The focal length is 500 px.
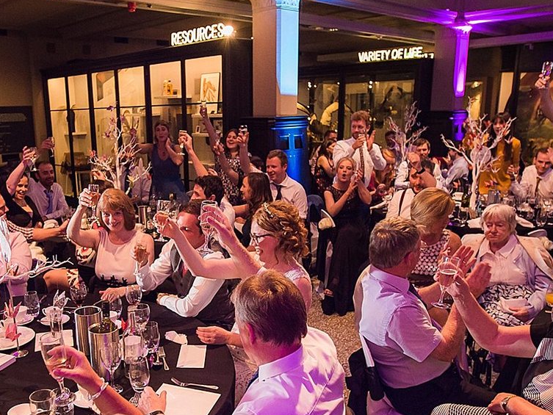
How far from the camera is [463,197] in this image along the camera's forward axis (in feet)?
23.1

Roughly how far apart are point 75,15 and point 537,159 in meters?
8.38

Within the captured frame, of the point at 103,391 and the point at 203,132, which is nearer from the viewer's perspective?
the point at 103,391

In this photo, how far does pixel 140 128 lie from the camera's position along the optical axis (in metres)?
10.5

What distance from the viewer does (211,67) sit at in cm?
919

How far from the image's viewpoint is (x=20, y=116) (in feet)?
37.3

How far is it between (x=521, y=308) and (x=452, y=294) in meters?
0.99

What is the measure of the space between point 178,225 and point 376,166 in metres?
4.89

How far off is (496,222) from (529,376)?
1156 mm

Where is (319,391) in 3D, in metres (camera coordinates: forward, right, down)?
(1.59, 0.13, 0.59)

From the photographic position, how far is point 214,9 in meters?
8.40

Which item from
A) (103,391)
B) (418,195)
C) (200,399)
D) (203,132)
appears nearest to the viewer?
(103,391)

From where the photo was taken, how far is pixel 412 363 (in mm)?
2434

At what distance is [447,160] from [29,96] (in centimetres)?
925

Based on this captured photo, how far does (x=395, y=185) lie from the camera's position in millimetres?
6885

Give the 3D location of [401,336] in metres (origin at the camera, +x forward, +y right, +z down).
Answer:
(2.32, 0.54, 0.59)

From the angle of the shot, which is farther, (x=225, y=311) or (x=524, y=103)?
(x=524, y=103)

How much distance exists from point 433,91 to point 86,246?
385 inches

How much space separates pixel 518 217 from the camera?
20.7 ft

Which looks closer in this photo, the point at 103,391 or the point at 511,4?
the point at 103,391

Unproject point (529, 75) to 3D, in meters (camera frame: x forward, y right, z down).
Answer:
(13.58, 5.85, -3.05)

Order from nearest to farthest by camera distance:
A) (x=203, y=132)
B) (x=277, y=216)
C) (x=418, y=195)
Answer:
(x=277, y=216) < (x=418, y=195) < (x=203, y=132)

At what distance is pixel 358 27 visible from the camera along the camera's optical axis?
35.3 feet
